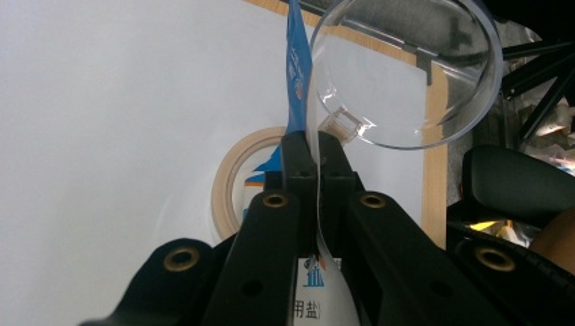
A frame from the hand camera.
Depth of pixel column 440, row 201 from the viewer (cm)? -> 30.7
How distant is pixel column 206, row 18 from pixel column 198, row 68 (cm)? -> 5.8
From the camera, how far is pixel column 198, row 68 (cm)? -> 26.7
